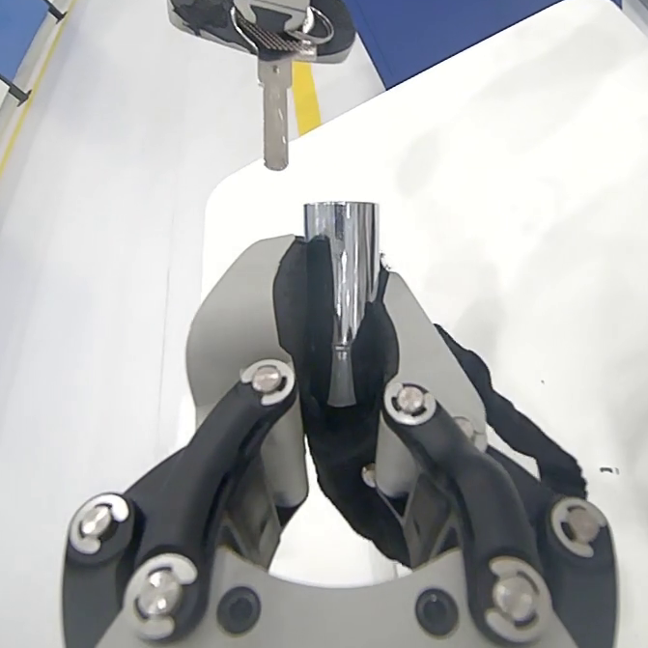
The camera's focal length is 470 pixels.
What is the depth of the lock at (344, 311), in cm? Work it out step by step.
Physical span ~ 5.0 cm
Endpoints: (340, 201), (348, 404)
Apparent span = sqrt((348 - 340)**2 + (404 - 201)**2) = 203 px
Distance from the camera = focal length * physical span / apparent span = 470 * 5.0 / 203 = 11.6 cm
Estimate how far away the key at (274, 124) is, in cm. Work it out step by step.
Physical span ~ 3.3 cm
Endpoints: (274, 61), (274, 170)
Apparent span = 170 - 61 = 109 px
Distance from the camera = focal length * physical span / apparent span = 470 * 3.3 / 109 = 14.2 cm
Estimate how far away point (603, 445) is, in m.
0.33
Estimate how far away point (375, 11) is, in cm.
104.6
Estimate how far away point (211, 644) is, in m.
0.06
